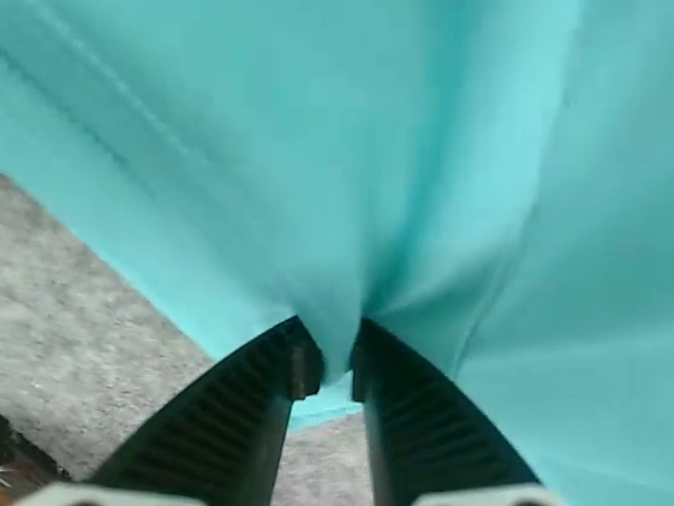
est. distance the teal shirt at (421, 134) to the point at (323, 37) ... 0.023 m.
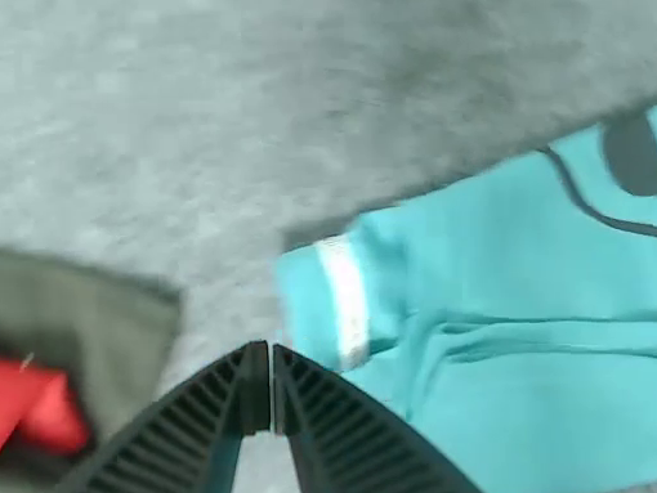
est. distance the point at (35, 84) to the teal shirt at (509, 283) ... 0.213 m.
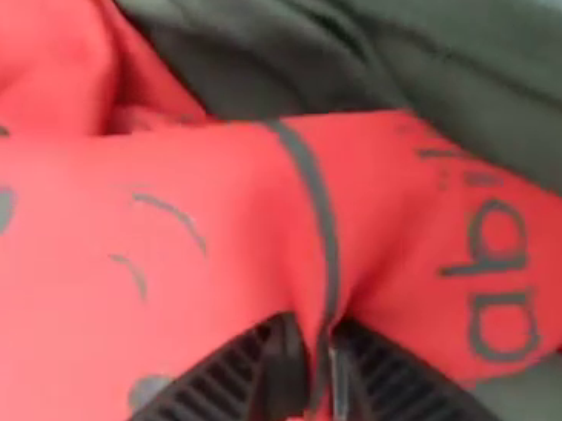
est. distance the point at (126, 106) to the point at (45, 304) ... 0.048 m.
